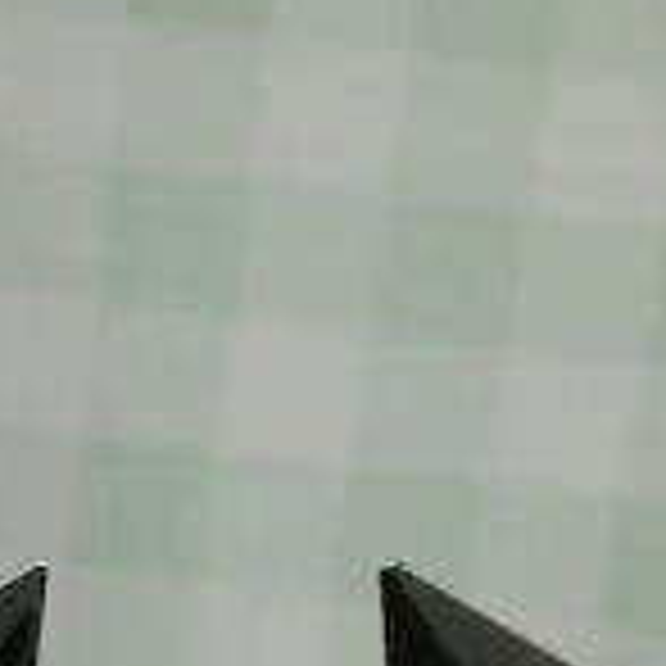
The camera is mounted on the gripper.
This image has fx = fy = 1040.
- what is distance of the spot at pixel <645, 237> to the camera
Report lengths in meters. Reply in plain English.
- Measured from the camera, the spot at pixel <645, 237> is 0.320 m away.
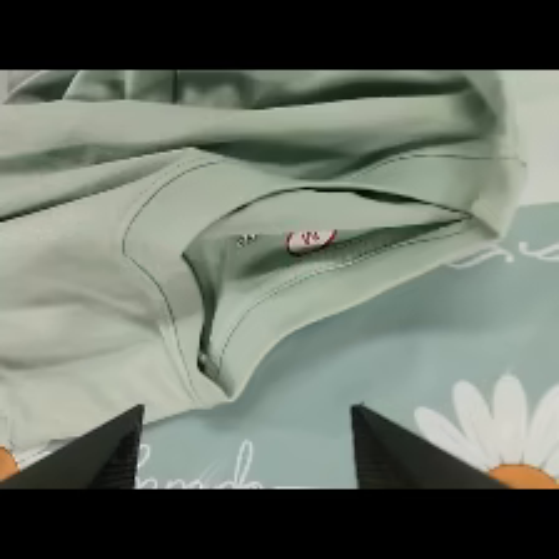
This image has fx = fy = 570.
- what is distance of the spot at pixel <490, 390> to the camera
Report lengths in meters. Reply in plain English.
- Measured from the camera, the spot at pixel <490, 390> is 0.260 m away.
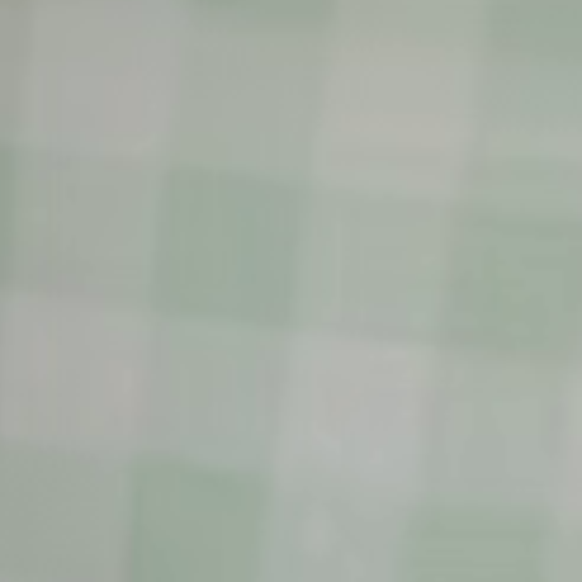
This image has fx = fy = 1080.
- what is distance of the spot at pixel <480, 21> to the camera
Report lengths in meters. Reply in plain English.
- Measured from the camera, the spot at pixel <480, 21> is 0.306 m away.
